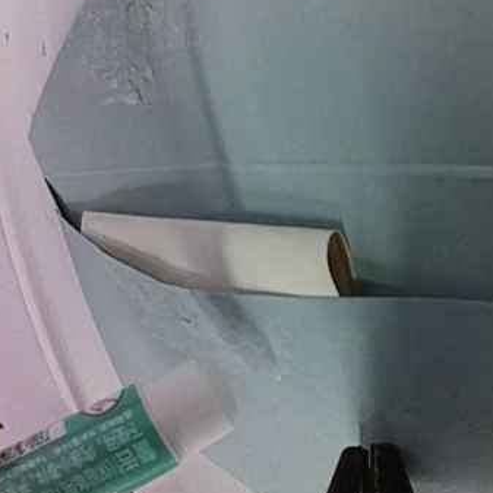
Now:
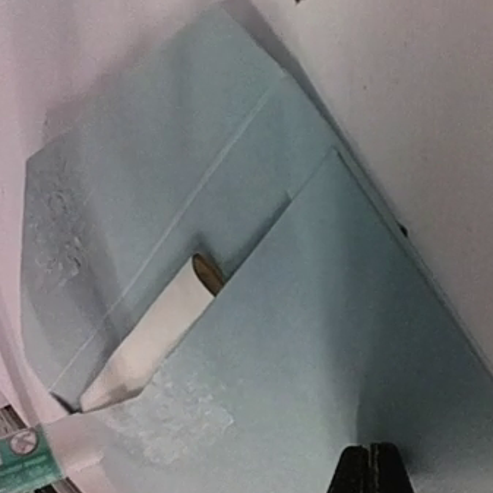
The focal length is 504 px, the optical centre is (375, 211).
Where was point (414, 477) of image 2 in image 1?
on the gripper
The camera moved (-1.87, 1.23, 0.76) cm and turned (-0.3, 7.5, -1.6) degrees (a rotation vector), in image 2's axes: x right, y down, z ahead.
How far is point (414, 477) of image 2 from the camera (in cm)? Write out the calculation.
In image 1: it moves with the camera, so can't triangulate
Estimated depth: about 9.0 cm
